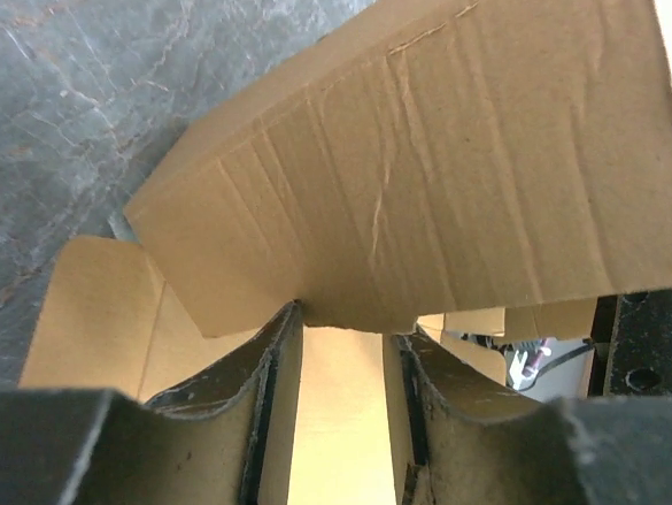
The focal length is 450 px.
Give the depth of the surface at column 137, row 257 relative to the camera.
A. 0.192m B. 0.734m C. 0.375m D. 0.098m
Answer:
A. 0.192m
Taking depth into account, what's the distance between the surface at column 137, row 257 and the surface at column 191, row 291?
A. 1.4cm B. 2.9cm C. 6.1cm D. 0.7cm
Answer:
B. 2.9cm
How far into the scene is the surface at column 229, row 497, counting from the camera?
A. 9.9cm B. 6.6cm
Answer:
B. 6.6cm
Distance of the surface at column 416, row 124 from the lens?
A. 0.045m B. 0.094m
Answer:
B. 0.094m
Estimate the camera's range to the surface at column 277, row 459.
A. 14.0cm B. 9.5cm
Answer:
B. 9.5cm
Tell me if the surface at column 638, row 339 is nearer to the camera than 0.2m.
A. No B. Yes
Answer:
B. Yes
